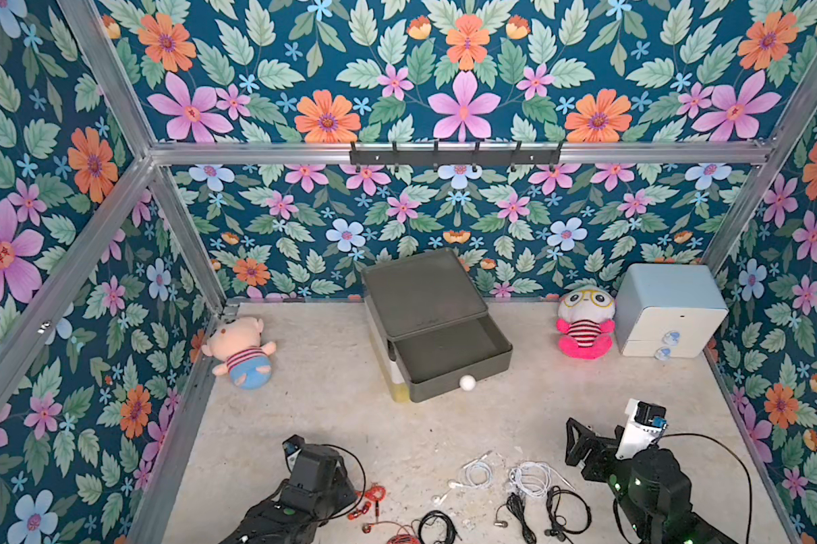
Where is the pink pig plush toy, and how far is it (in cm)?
(235, 341), 105.7 cm
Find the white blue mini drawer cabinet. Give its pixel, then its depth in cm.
(662, 311), 100.8 cm
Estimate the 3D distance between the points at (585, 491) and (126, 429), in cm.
86.6
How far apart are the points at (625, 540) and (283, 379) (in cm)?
74.2
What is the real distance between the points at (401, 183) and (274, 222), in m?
0.30
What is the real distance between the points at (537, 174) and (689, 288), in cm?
39.9
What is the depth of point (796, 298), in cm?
91.9
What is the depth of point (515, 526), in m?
0.88
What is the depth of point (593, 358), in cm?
108.3
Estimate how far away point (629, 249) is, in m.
1.15
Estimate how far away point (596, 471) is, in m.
0.74
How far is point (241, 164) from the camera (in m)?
0.99
